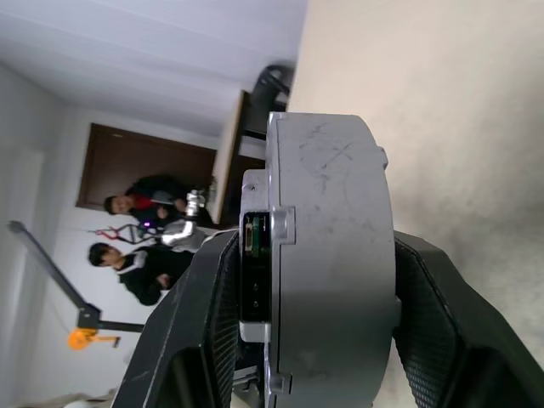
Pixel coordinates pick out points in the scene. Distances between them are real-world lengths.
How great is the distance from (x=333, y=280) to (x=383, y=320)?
14 mm

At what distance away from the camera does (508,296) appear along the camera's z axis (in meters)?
0.14

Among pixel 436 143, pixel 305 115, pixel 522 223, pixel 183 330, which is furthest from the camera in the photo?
pixel 436 143

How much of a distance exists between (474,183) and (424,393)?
137mm

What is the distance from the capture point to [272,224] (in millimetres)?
75

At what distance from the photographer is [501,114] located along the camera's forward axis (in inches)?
6.56

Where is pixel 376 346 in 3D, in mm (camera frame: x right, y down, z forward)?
(24, 31, 74)

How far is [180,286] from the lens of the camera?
7.1cm

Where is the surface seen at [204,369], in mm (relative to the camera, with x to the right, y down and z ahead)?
(-11, 30, 60)

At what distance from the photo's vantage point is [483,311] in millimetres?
63

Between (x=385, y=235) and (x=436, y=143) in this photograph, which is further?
(x=436, y=143)

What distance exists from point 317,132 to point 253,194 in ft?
0.08

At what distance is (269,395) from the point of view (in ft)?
0.26

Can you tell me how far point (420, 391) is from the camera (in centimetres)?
6.8

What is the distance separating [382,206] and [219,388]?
5.1cm

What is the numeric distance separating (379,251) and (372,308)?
1.2 cm

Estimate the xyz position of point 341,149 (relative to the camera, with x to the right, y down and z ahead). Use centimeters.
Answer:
(1.9, -1.4, 8.7)

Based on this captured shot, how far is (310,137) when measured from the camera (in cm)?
9.1

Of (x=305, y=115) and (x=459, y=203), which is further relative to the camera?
(x=459, y=203)

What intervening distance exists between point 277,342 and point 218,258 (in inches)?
0.89

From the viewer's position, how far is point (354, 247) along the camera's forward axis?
0.07m

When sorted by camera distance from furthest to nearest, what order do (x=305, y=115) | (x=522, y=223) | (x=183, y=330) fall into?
(x=522, y=223)
(x=305, y=115)
(x=183, y=330)

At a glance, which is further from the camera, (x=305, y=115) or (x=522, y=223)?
(x=522, y=223)
